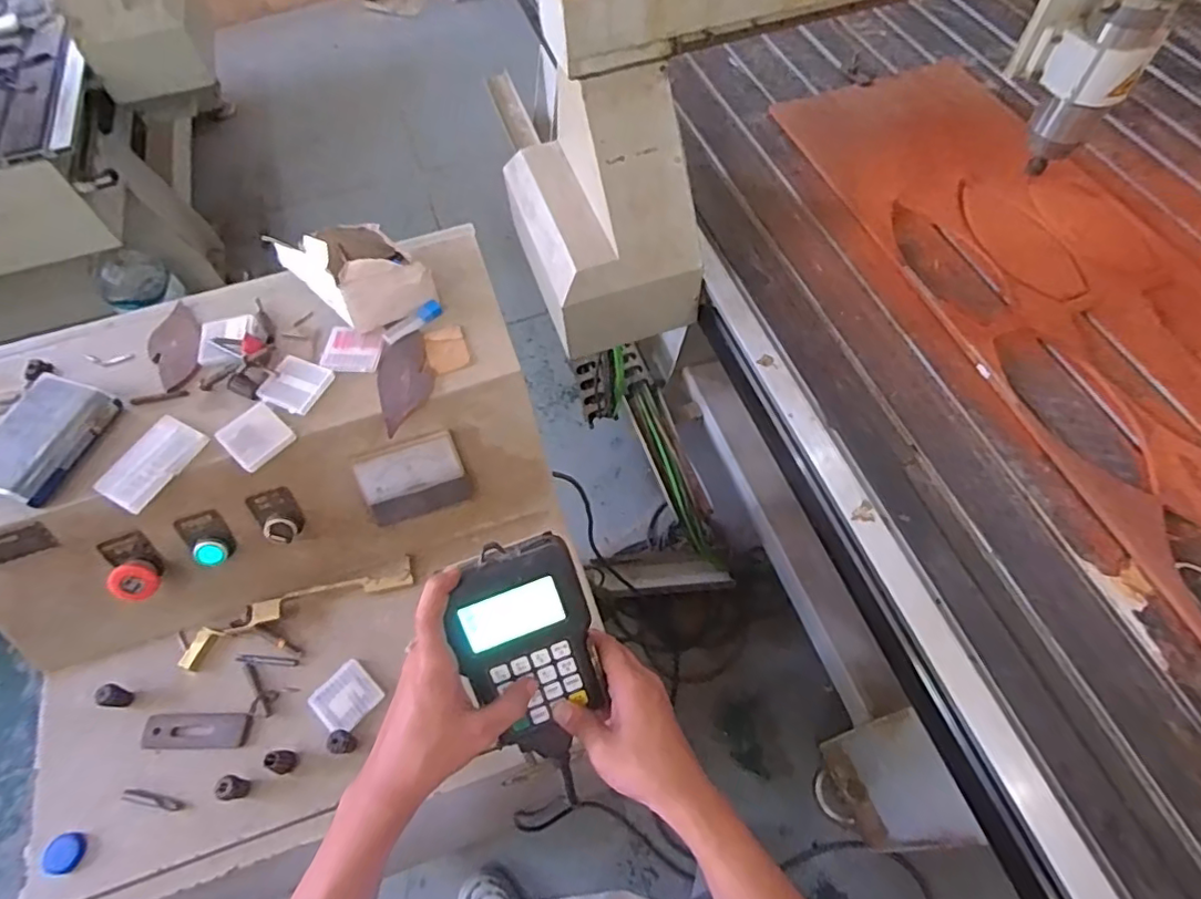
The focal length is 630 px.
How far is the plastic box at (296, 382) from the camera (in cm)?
61.3
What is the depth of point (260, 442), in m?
0.584
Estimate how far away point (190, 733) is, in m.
0.600
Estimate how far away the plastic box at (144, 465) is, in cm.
58.0
